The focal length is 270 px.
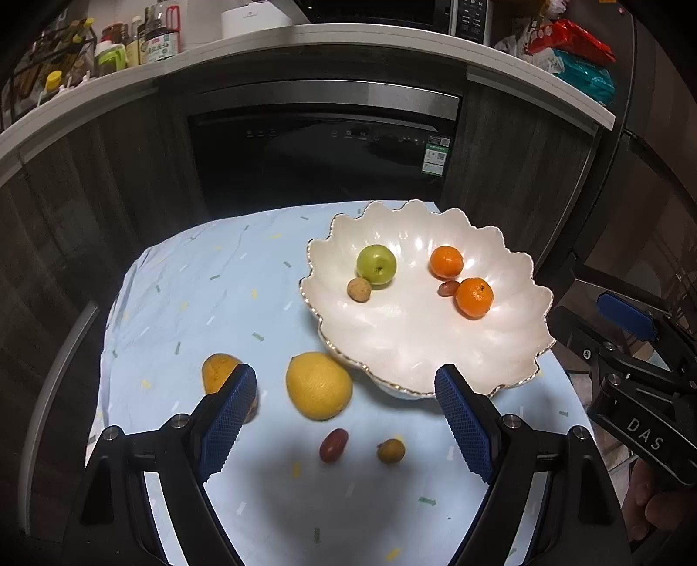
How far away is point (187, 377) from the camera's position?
23.7cm

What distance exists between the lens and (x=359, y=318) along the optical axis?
0.29 meters

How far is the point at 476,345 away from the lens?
27.3 cm

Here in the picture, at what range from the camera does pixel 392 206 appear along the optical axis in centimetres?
46.5

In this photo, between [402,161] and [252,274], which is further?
[402,161]

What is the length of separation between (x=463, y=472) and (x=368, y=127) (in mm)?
549

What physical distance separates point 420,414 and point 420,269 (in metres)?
0.20

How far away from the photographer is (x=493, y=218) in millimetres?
527

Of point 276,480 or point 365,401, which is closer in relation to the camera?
point 276,480

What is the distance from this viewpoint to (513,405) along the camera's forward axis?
0.751 ft

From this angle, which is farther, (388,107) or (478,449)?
(388,107)

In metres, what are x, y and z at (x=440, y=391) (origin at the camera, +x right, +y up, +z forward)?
(0.040, -0.041, 0.104)

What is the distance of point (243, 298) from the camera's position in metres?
0.31

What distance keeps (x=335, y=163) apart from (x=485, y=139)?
12.32 inches

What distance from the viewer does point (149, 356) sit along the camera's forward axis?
243 mm

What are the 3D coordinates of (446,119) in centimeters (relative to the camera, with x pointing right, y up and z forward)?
(18.8, 32.8, 39.2)

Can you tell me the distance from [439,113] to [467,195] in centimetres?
18.9

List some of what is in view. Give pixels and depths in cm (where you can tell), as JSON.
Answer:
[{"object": "lemon", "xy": [319, 385], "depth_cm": 20.2}, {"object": "tablecloth", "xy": [183, 296], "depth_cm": 30.7}, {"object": "small yellow-brown fruit", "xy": [390, 450], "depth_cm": 19.2}, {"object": "small red fruit", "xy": [333, 444], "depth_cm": 19.9}, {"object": "mango", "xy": [219, 375]}]
